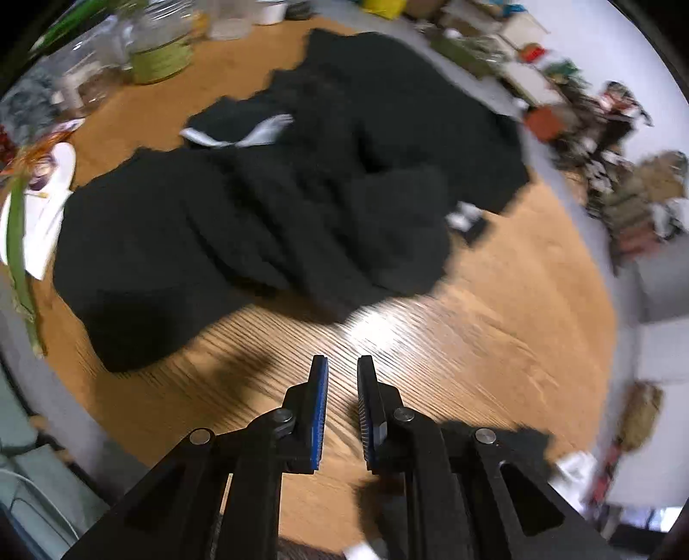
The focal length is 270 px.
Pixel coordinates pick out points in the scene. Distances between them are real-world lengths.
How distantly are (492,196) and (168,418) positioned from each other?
1.475 ft

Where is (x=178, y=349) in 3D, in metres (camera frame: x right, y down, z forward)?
(-0.141, 0.050, 0.196)

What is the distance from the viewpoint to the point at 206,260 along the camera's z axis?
0.197m

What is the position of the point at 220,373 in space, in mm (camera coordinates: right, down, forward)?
(-105, 70, 205)

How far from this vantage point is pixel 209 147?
20.0 centimetres

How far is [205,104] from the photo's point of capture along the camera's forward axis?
22.2 cm

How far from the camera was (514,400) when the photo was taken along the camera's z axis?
26.1 cm

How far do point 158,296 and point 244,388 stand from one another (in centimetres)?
10.7

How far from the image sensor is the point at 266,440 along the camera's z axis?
65 millimetres

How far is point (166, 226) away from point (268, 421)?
19.1 cm

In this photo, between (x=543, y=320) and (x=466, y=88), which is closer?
(x=543, y=320)

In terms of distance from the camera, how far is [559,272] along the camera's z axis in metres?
0.340

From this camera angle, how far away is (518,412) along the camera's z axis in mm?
261

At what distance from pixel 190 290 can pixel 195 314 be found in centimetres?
2.0

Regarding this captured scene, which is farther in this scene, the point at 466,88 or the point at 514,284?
the point at 466,88

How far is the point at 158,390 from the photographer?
0.186 metres

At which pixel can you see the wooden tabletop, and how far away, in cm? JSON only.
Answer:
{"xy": [495, 345], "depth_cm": 26.3}

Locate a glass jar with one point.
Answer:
[162,48]

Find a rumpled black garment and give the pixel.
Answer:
(267, 207)

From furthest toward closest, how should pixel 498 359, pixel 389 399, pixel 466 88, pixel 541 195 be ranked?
pixel 466 88, pixel 541 195, pixel 498 359, pixel 389 399
